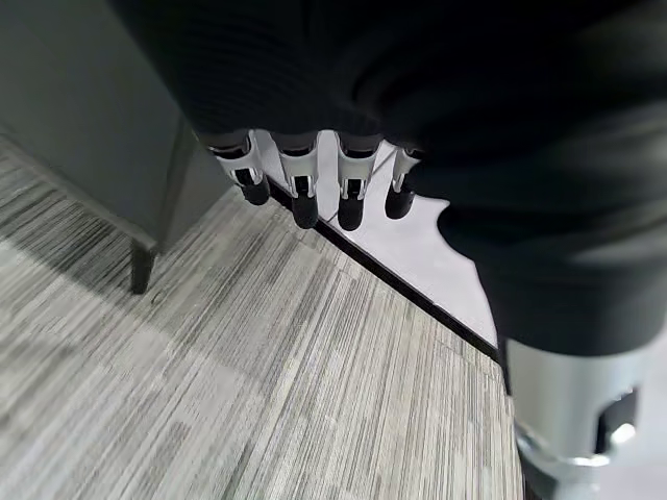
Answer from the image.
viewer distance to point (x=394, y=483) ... 67.5 centimeters
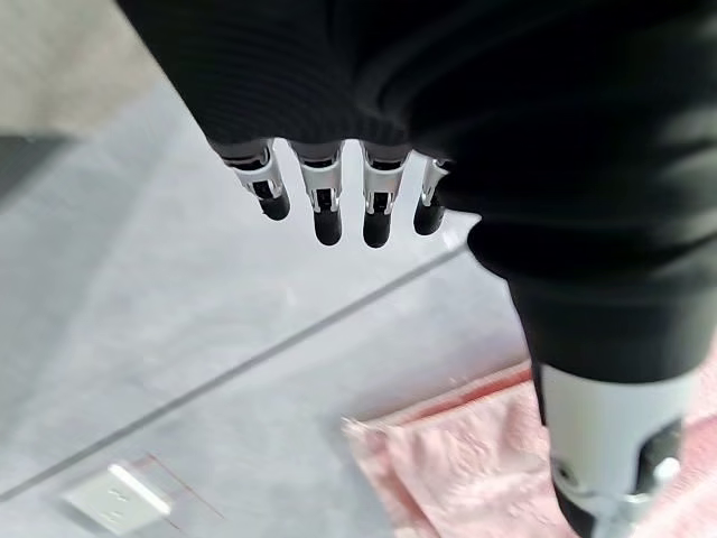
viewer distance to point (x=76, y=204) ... 25.7 centimeters
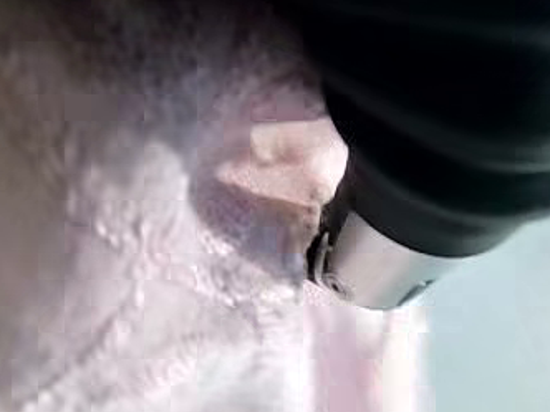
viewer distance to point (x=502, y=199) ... 9.5 centimeters
